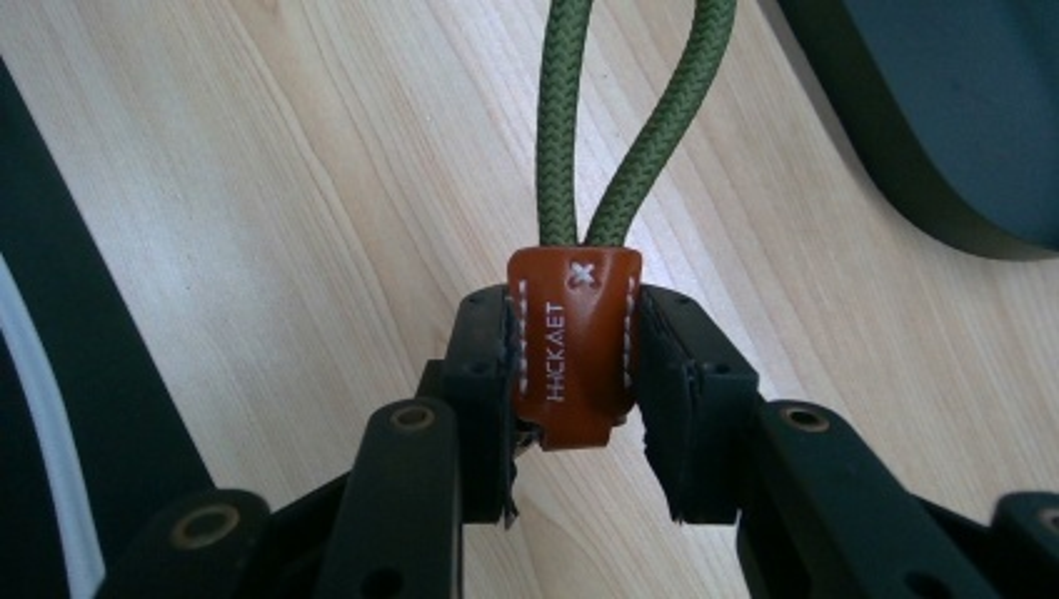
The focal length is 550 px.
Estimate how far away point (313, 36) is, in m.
0.211
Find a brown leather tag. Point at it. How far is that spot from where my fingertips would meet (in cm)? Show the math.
Where the fingertips would meet: pixel (571, 330), depth ≈ 11.2 cm
Brown leather tag: pixel (570, 283), depth ≈ 8.8 cm
Forward = object depth - fingertip depth = 8.8 - 11.2 = -2.4 cm
Right of the fingertips ≈ -0.2 cm
Down from the fingertips ≈ -0.9 cm
Distance = √(forward² + right² + down²) = √((-2.4)² + (-0.2)² + (-0.9)²) = 2.6 cm
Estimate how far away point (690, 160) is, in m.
0.218
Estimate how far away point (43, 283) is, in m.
0.204
